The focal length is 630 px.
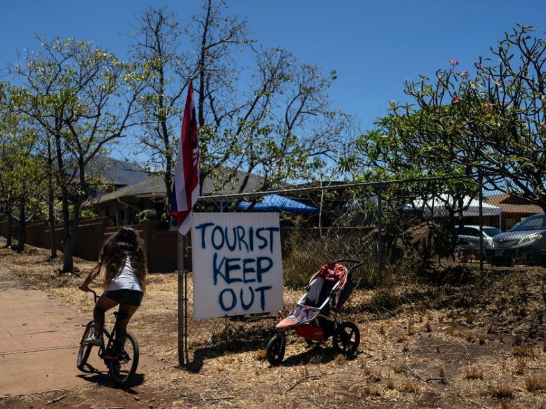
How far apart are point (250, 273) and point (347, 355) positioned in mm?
1646

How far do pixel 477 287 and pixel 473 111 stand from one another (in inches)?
91.3

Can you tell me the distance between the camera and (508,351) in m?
6.25

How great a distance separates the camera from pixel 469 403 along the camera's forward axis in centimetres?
508

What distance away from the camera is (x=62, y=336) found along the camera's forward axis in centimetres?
841

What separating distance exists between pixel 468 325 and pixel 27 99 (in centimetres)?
1217

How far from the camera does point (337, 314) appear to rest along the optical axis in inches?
265

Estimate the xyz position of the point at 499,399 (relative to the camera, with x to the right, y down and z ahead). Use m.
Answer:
(1.81, 1.56, 5.08)

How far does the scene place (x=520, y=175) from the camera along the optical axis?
26.3 ft

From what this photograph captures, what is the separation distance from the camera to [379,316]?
808 cm

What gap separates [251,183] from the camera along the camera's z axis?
919 inches

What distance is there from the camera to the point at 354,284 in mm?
9265

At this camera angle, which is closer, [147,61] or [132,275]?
[132,275]

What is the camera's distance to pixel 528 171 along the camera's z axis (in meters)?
7.85

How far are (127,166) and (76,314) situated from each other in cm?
823

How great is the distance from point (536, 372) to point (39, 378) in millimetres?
4733

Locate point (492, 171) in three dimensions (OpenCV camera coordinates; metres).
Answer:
(2.85, -0.42, 8.24)

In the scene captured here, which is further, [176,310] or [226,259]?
[176,310]

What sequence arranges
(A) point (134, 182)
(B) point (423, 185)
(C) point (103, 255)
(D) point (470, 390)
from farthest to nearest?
(A) point (134, 182) → (B) point (423, 185) → (C) point (103, 255) → (D) point (470, 390)

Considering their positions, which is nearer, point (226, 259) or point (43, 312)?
point (226, 259)

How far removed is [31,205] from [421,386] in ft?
81.2

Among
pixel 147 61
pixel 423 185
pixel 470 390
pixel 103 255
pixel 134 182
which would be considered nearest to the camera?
pixel 470 390

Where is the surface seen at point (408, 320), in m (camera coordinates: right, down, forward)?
(1.64, 1.41, 7.69)
